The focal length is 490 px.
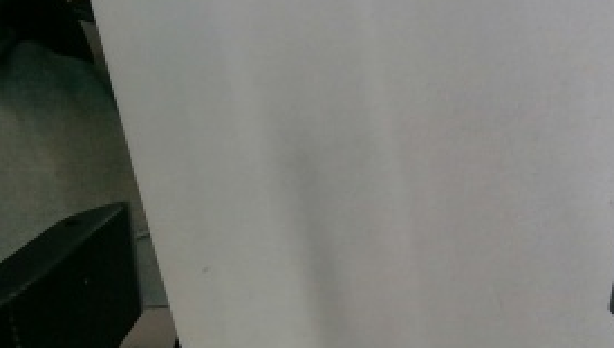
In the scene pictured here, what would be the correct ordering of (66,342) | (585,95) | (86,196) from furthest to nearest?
1. (86,196)
2. (585,95)
3. (66,342)

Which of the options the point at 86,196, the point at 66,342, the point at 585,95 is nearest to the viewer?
the point at 66,342

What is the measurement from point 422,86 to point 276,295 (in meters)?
0.11

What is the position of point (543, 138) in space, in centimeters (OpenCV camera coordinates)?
(10.2, -1.5, 20.6)

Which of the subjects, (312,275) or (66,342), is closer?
(66,342)

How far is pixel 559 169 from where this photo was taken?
0.21 meters

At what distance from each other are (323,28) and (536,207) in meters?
0.12

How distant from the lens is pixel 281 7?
0.21 m

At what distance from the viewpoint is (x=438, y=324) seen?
209mm

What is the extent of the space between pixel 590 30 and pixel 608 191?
70 mm

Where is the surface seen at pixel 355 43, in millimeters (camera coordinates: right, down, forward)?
(21, -55, 208)

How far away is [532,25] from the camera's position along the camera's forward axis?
0.20m

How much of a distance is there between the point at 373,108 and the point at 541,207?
3.34 inches

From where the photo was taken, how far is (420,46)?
0.679 feet

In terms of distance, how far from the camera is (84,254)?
3.07 inches

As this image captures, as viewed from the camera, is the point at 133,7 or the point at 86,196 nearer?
the point at 133,7

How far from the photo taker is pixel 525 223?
0.21 metres

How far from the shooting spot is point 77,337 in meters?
0.08

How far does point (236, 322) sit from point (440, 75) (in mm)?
138

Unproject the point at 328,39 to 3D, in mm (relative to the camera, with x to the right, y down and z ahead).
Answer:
(9, -57, 208)

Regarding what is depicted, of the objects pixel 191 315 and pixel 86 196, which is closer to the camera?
pixel 191 315

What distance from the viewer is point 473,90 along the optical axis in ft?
0.68
